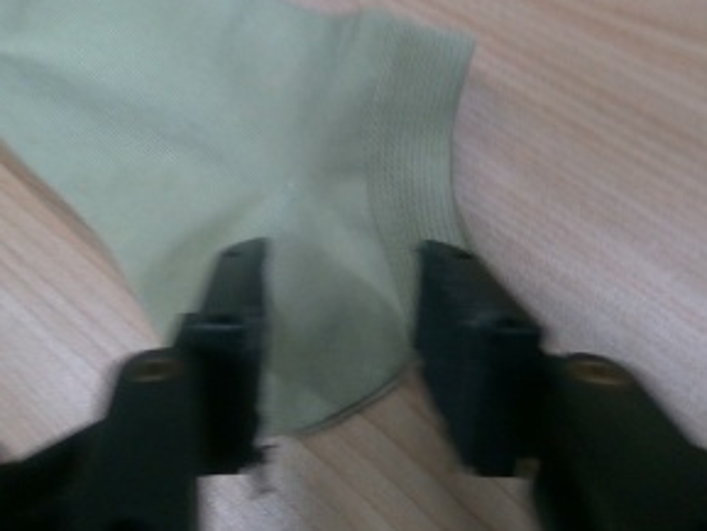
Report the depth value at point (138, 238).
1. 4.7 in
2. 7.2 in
1.
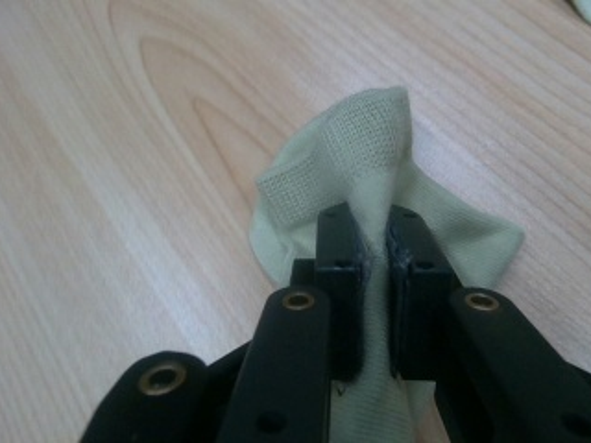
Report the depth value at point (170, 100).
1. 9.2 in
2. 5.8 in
2.
